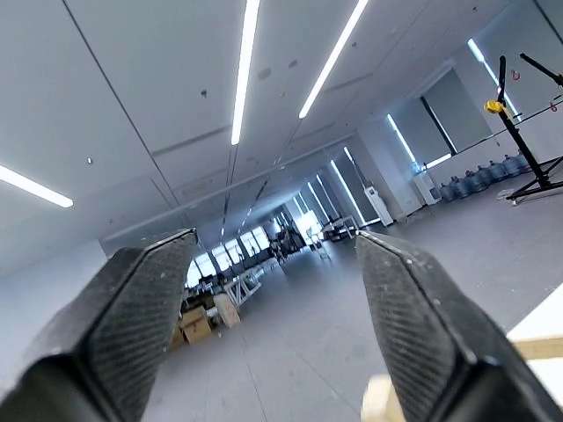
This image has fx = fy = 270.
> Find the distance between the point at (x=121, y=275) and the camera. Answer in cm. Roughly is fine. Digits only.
6
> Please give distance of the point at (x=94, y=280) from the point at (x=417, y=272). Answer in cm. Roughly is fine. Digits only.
7
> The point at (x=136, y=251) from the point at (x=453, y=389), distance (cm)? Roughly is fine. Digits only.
8
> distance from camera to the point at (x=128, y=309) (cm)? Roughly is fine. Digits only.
6
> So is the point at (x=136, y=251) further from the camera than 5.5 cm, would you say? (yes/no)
Yes
